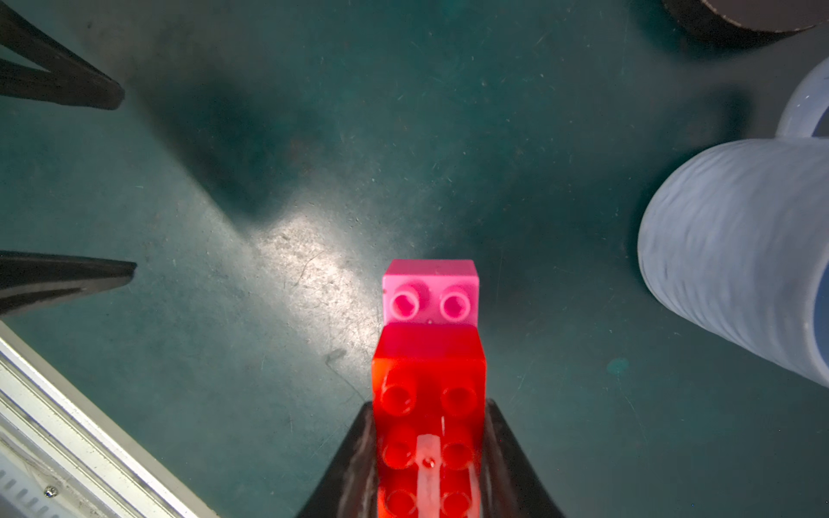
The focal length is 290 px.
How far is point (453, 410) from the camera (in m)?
0.07
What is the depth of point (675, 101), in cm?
15.2
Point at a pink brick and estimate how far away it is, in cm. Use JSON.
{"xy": [431, 292], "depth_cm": 9.0}
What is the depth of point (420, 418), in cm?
7.7
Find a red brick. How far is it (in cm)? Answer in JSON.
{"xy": [429, 395], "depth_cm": 7.6}
